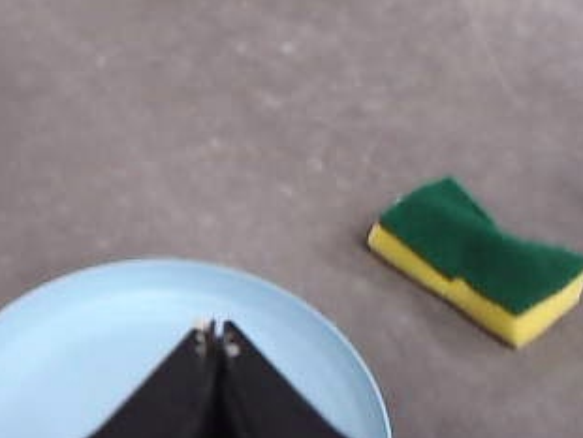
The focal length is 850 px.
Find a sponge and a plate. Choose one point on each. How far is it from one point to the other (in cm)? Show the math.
Sponge: pixel (512, 284), depth ≈ 45.0 cm
Plate: pixel (57, 359), depth ≈ 42.4 cm
Difference across the image ≈ 23.7 cm
Depth difference = 45.0 - 42.4 = 2.6 cm
Total distance = sqrt(difference across the image^2 + depth difference^2) = sqrt(23.7^2 + 2.6^2) = 23.8 cm
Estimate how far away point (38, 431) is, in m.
0.393
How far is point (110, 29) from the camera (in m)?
0.718
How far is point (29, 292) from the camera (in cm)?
46.8
